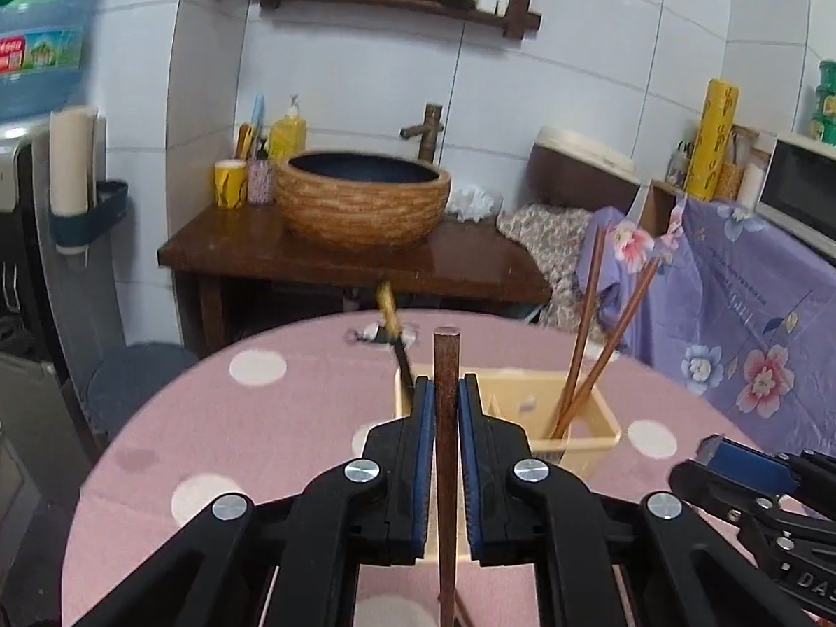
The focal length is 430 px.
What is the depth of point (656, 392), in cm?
55.2
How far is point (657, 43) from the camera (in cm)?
106.7
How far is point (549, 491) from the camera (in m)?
0.071
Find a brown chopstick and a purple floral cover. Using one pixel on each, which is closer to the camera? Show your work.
Brown chopstick: at (599, 234), depth ≈ 30.2 cm
Purple floral cover: at (746, 318), depth ≈ 80.7 cm
Depths: 30.2 < 80.7
Closer: brown chopstick
